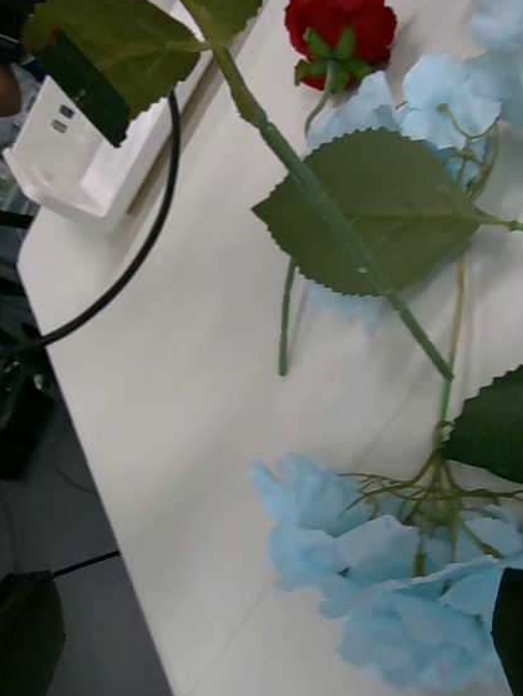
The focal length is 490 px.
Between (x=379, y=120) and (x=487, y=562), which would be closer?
(x=487, y=562)

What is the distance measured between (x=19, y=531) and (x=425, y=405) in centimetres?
245.5

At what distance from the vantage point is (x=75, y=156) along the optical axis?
2.554ft

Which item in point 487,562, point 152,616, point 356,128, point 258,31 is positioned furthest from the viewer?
point 258,31

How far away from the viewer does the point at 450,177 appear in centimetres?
25.5

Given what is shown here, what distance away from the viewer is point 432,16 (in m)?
0.364

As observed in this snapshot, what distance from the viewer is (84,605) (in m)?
1.739

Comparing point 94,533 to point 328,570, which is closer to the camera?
point 328,570

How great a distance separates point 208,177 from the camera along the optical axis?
0.532 metres

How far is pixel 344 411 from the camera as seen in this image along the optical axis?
1.042 ft

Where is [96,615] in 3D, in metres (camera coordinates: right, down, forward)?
(-0.564, 0.916, 1.671)

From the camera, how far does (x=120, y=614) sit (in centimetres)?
159.0

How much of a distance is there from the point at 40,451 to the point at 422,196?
245.1cm

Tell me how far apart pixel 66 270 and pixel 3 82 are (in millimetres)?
1057

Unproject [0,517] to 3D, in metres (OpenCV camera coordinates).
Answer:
(-1.300, 0.845, 2.439)

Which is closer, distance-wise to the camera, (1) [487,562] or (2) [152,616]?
(1) [487,562]

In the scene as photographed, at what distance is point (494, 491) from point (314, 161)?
187 millimetres

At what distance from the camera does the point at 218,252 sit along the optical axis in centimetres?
47.5

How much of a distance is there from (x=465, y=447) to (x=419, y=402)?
90 mm

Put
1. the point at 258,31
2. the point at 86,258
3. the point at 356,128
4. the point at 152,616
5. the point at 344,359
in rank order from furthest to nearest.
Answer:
1. the point at 86,258
2. the point at 258,31
3. the point at 152,616
4. the point at 344,359
5. the point at 356,128

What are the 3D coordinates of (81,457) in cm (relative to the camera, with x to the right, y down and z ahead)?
(-74.7, 45.5, 203.8)

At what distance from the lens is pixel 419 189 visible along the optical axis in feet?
0.841

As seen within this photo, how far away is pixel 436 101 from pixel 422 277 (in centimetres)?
9.9
